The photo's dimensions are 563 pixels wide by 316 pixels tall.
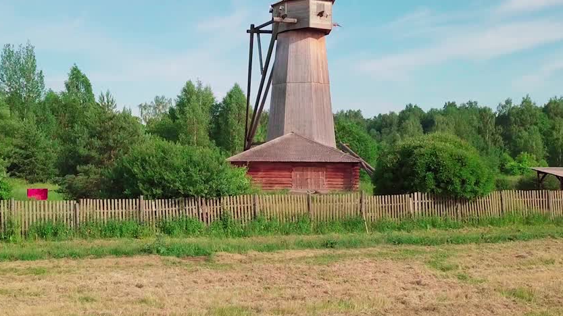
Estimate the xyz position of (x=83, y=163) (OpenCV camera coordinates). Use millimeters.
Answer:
(-9268, 279, 29156)

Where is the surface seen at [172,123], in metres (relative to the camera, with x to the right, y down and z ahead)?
(-11.58, -3.67, 66.37)

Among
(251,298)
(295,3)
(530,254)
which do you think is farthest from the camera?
(295,3)

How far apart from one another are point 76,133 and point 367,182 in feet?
74.0

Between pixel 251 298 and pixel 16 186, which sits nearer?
pixel 251 298

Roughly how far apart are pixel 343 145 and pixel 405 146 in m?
18.7

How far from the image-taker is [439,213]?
2132 centimetres

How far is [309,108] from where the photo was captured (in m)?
36.9

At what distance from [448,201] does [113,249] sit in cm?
1139

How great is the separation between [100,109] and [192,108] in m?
36.9

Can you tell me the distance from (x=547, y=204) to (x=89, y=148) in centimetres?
1903

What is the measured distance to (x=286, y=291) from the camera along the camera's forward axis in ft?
37.0

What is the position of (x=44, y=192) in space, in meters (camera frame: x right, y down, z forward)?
(-7.44, 1.10, 19.53)

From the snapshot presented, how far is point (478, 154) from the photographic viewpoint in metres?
22.7

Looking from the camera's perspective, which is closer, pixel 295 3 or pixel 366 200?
pixel 366 200

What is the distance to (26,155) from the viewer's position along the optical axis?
157 feet

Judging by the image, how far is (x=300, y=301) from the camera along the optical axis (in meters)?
10.4

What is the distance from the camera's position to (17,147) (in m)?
48.1

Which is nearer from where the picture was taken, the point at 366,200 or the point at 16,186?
the point at 366,200

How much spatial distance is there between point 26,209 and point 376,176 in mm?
12866

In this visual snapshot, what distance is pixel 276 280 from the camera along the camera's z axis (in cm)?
1230

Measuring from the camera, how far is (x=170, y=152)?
1946cm

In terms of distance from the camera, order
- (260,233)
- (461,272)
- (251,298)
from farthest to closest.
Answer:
(260,233)
(461,272)
(251,298)
